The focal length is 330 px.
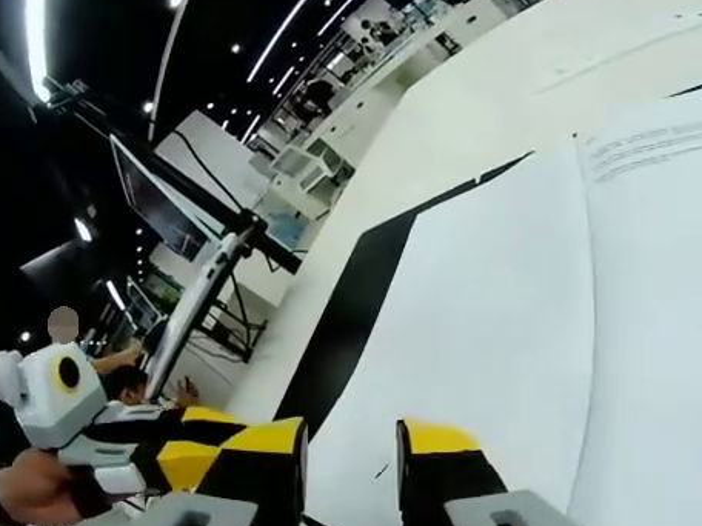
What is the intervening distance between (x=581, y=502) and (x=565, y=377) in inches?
2.23

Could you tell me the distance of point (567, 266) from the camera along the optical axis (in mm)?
148

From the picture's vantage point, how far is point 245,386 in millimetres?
426

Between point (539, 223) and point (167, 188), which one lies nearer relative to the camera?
point (539, 223)

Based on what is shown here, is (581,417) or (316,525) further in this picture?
(316,525)

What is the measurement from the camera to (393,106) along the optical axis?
2.34m

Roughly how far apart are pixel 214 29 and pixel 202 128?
1548 millimetres

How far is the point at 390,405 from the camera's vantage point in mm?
195

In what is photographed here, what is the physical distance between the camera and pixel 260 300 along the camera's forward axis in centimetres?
184.9

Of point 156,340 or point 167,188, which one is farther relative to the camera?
point 156,340

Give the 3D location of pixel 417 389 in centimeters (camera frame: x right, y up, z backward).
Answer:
(4.1, -7.7, -18.5)

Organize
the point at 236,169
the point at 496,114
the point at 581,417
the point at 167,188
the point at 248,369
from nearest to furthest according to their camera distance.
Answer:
1. the point at 581,417
2. the point at 496,114
3. the point at 167,188
4. the point at 248,369
5. the point at 236,169

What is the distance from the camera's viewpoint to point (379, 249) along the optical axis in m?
0.36

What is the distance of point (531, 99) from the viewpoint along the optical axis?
0.30m

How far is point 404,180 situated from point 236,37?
4882 millimetres

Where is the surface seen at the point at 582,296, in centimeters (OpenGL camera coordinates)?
(11.4, -1.4, -13.0)

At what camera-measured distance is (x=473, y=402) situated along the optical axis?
0.15 m

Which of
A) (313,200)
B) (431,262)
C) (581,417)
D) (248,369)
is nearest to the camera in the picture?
(581,417)

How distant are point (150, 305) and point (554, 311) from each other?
140.5 cm

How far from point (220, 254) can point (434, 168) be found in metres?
0.30

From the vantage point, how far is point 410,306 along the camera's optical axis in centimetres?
25.1

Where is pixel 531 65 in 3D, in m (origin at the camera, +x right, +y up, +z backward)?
(0.259, 0.288, -0.351)

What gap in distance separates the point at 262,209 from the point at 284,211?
279 mm
